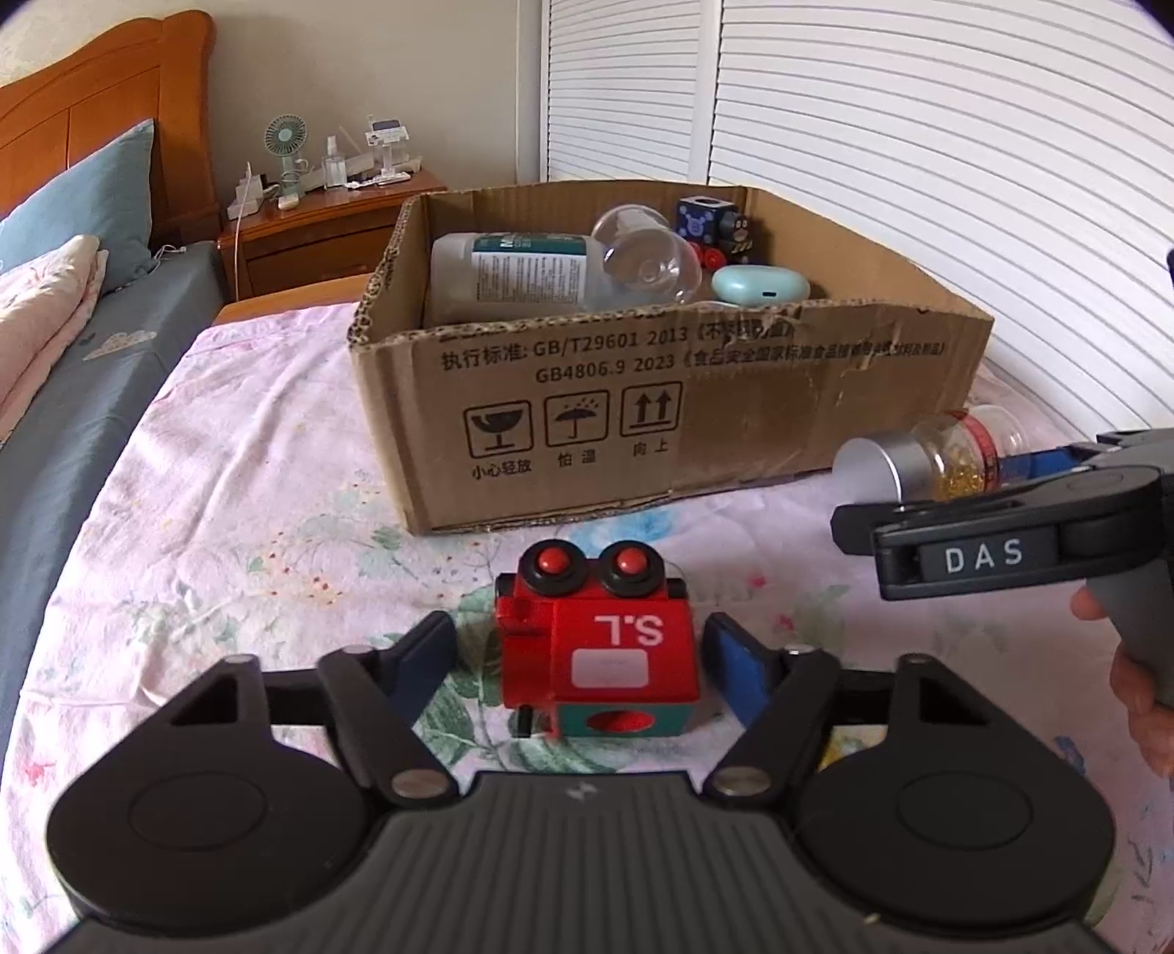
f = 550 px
Question: Is a rightward move in the image the correct choice for getting from the white bottle at <332, 166> to the red toy train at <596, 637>?
Answer: yes

Question: For someone facing the camera, would it be right to tell them the red toy train is on their left compared to the white bottle at <332, 166>?
Answer: yes

Question: Would a camera move just long enough to touch the red toy train be too short to touch the white bottle at <332, 166>?
Answer: yes

